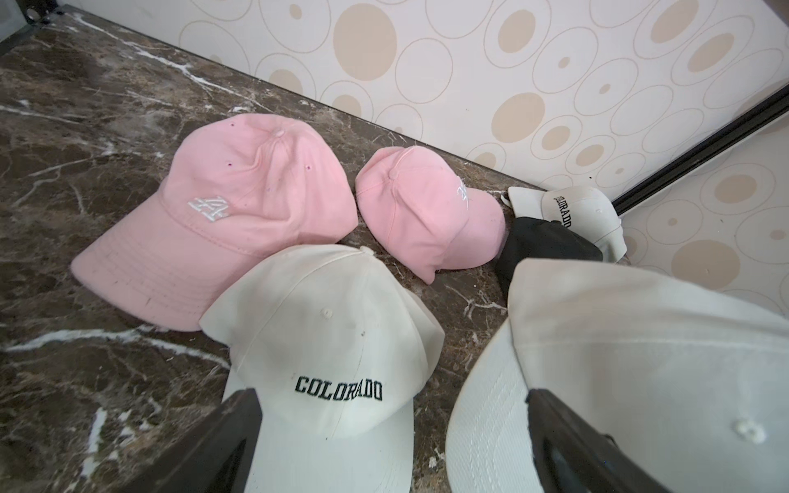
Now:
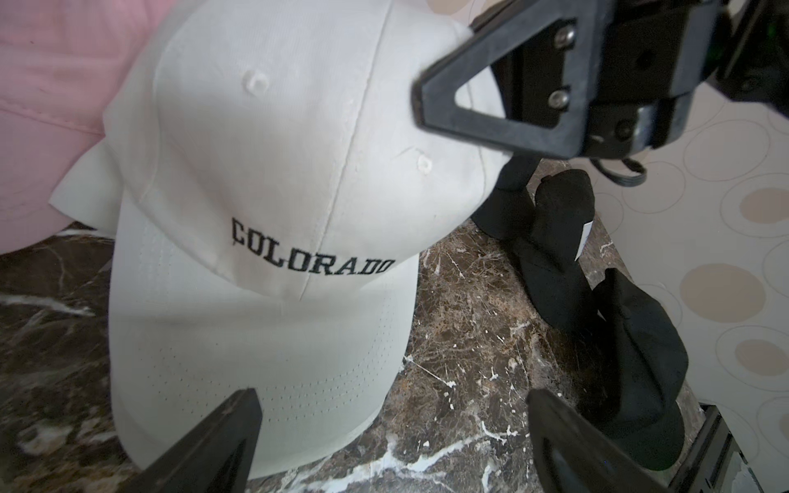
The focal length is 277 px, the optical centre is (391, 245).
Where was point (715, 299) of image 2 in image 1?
out of view
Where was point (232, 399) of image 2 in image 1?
on the gripper
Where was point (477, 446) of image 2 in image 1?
out of view
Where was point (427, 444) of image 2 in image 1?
out of view
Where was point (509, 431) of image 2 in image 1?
out of view
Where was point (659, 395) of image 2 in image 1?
out of view
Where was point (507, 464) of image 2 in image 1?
out of view
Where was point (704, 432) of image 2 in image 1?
out of view
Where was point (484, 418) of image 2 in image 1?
out of view
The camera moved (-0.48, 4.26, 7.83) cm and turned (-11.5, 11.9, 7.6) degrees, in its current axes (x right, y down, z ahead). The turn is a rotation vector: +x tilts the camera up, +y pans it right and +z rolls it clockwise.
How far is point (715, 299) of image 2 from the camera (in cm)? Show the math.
In image 1: out of view, so can't triangulate
Depth by eye: about 53.5 cm
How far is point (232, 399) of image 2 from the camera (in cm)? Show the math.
In image 1: it moves with the camera, so can't triangulate
Depth by eye: about 8.6 cm
